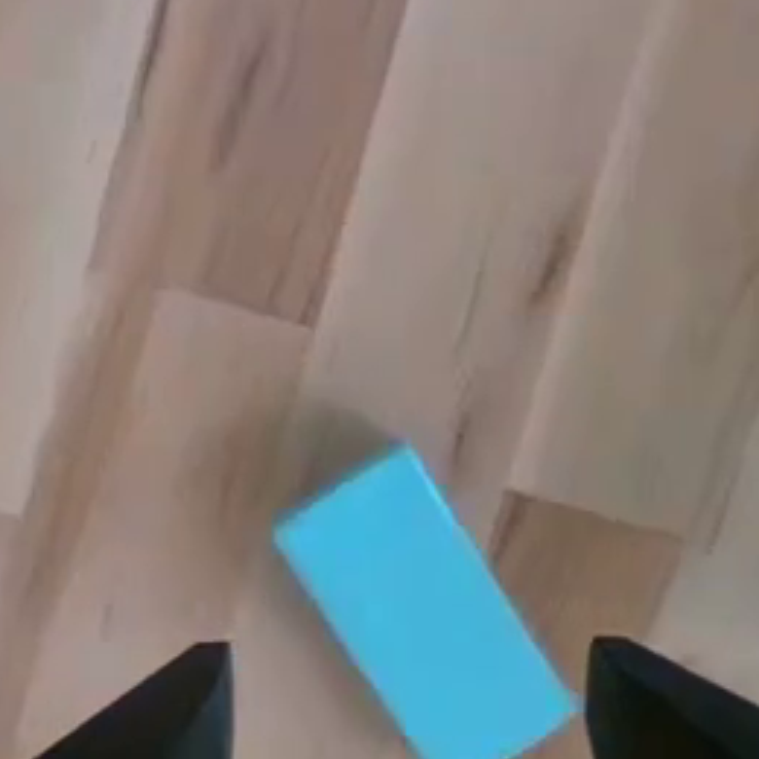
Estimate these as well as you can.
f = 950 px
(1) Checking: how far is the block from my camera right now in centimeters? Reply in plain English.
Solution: The distance from the camera to the block is 17.3 cm.
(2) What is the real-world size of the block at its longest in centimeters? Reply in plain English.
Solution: The longest measurement of the block is around 6.2 cm.
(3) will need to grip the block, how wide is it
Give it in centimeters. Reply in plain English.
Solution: Side to side, the width of the block is about 3.0 cm.
